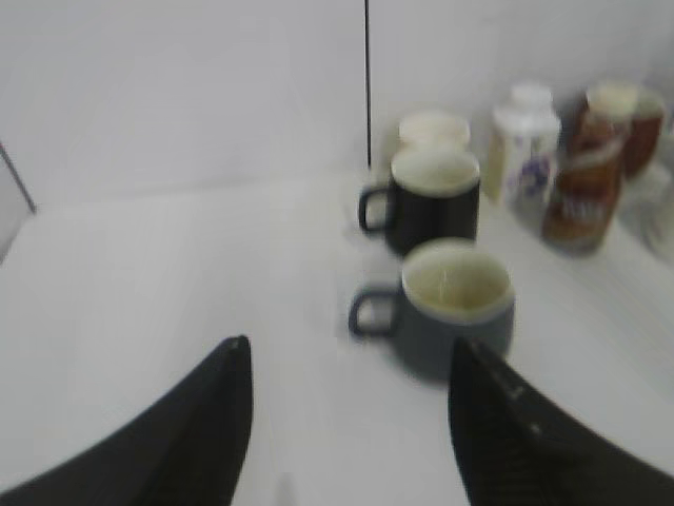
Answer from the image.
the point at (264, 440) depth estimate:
0.362 m.
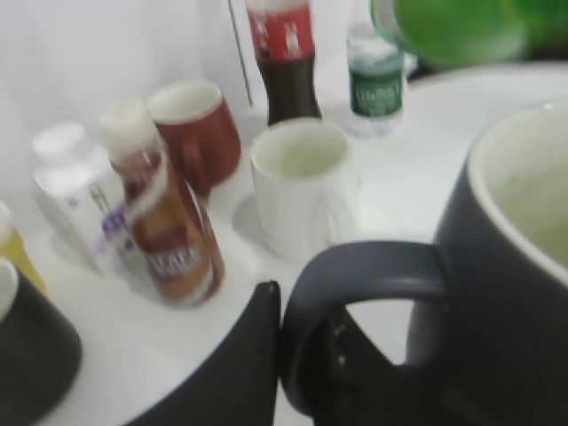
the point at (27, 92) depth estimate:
0.391 m.
